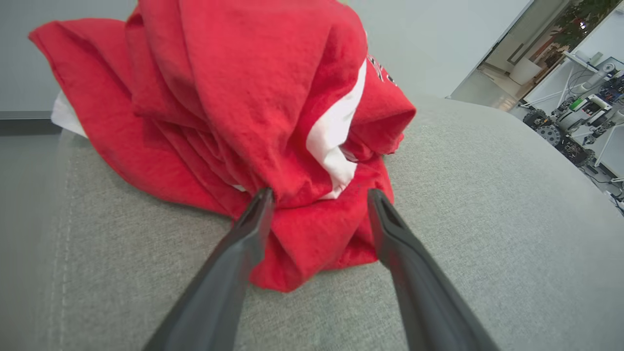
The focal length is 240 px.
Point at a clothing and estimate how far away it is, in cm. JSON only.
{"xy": [228, 93], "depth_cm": 9.6}
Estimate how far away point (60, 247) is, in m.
0.143
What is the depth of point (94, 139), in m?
0.132
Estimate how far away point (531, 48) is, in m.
3.346
